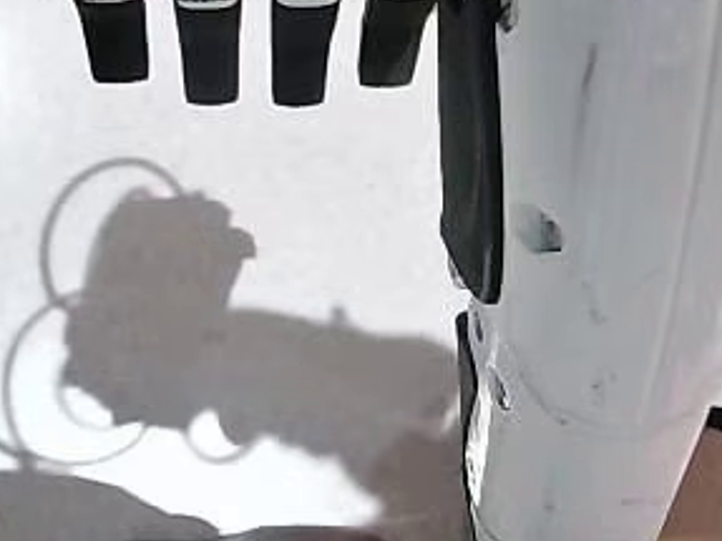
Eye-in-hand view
Looking through the camera, the spot at (421, 159) is about 23.0 inches away.
The vector from the spot at (74, 451) to the spot at (421, 159) has a length of 11.9 inches.
In this image, the depth of the spot at (74, 451) is roughly 19.6 inches.
From where the picture was taken, the spot at (144, 217) is about 20.9 inches away.
The distance between the lens and the spot at (101, 378) is 20.0 inches.
The distance separating the spot at (101, 378) and the spot at (86, 177) is roughly 5.2 inches.
